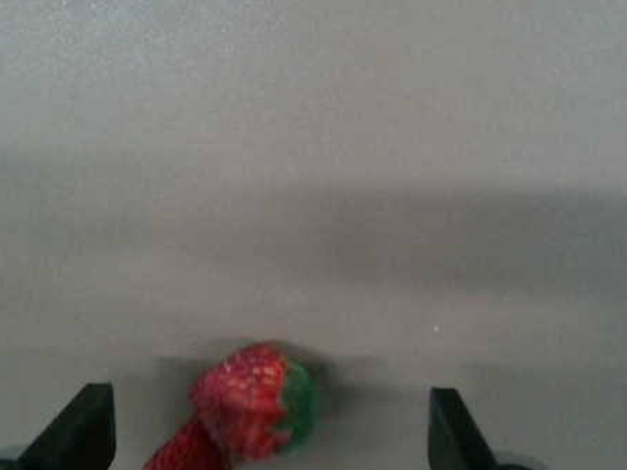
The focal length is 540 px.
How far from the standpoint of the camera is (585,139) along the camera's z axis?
0.520 feet

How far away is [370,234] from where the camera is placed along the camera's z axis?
167mm

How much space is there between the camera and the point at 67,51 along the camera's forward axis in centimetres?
15.8

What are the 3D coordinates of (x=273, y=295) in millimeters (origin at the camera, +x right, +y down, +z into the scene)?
(-13, 19, 173)

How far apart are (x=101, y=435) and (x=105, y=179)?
0.241 ft

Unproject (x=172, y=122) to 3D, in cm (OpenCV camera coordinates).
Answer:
(-4.2, -3.4, 16.2)

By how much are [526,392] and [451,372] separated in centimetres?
2.5

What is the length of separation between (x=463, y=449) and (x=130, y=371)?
0.111m

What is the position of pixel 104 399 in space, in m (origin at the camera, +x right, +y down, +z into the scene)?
(-0.054, 0.043, 0.143)

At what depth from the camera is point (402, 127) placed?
0.524 feet

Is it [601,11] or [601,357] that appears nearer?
[601,11]

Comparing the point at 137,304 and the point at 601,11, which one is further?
the point at 137,304

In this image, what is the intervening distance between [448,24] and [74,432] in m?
0.144

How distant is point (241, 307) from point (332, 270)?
0.103ft

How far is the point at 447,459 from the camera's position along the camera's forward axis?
0.132 meters

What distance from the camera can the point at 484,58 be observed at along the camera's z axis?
0.154 m

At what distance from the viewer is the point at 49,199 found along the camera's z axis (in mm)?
168

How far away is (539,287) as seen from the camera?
169 mm

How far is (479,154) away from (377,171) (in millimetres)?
31

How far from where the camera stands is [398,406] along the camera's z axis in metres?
0.180

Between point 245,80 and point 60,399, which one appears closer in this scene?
point 245,80
